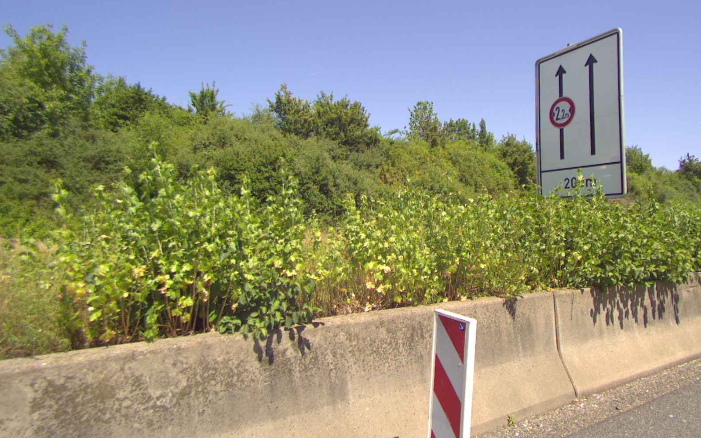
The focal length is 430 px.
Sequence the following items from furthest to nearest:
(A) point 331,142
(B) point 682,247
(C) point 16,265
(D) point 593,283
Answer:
(A) point 331,142 → (B) point 682,247 → (D) point 593,283 → (C) point 16,265

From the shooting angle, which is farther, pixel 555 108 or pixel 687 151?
pixel 687 151

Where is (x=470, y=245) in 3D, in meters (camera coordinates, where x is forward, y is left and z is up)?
(3.26, -0.91, -0.19)

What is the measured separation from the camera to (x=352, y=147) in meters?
33.0

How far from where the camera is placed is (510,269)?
344cm

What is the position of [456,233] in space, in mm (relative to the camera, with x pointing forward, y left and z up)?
(3263, -805, -104)

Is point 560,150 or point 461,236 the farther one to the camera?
point 560,150

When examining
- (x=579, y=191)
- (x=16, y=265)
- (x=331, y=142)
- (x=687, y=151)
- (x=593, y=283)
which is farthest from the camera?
(x=687, y=151)

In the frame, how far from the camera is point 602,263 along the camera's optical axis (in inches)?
168

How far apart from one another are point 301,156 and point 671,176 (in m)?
53.8

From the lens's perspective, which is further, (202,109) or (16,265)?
(202,109)

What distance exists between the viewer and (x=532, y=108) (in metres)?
6.20

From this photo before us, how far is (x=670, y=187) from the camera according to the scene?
52.0 metres

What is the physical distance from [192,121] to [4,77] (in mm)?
11744

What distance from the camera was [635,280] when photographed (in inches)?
165

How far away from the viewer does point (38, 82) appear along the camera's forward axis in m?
24.6

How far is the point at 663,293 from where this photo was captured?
4546mm

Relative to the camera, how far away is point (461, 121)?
50.2 m

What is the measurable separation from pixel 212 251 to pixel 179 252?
0.69 ft

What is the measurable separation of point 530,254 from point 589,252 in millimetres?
737

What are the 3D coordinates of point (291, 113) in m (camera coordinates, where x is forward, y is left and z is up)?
(31.25, 4.27, 7.32)

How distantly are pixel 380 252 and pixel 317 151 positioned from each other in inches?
1013

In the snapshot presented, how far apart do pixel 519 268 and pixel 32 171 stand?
24090 mm
